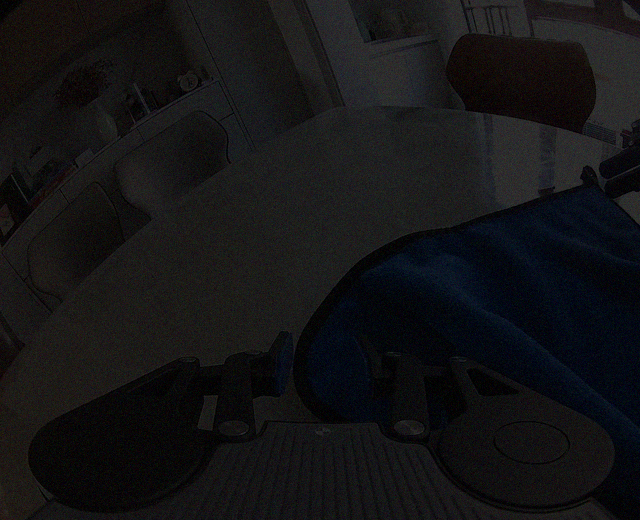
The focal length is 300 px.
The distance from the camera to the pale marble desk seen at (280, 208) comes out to 36.2 cm.
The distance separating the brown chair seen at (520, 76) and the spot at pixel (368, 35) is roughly 152.1 cm.
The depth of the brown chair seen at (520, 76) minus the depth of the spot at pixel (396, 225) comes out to 27.3 cm.
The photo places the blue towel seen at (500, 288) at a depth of 17.0 cm.
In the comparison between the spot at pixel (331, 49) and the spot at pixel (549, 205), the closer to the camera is the spot at pixel (549, 205).
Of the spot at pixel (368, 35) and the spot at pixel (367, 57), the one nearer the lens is the spot at pixel (367, 57).
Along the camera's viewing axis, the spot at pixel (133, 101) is 103.0 cm out.
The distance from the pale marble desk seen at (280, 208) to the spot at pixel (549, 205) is 30.0 cm.
